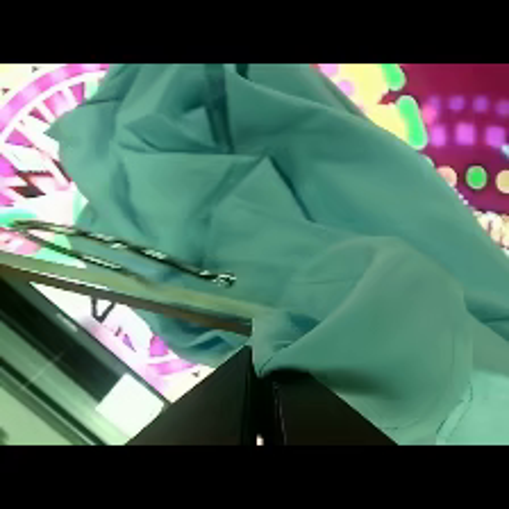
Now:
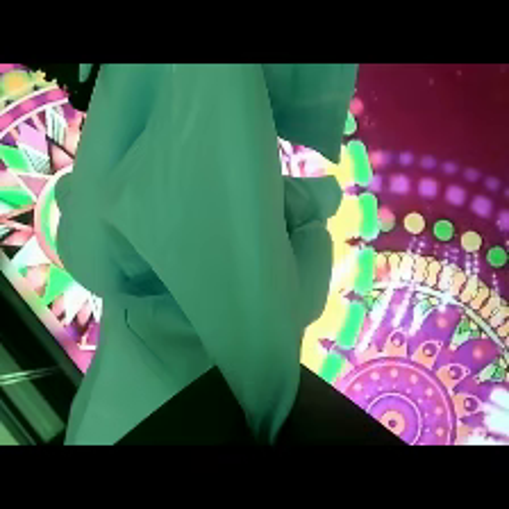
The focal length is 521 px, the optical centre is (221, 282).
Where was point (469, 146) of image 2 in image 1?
out of view
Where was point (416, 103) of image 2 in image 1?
out of view
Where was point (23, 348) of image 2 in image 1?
[82, 368]
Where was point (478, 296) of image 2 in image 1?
out of view
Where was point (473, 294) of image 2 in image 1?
out of view
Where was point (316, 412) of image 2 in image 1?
on the gripper
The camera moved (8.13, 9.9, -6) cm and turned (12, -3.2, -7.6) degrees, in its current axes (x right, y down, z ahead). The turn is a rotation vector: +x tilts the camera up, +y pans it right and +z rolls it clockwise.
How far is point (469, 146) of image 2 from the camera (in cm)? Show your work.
In image 1: out of view, so can't triangulate
Depth by eye ~ 52.6 cm
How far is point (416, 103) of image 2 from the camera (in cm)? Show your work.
In image 1: out of view, so can't triangulate
Depth by eye ~ 52.3 cm
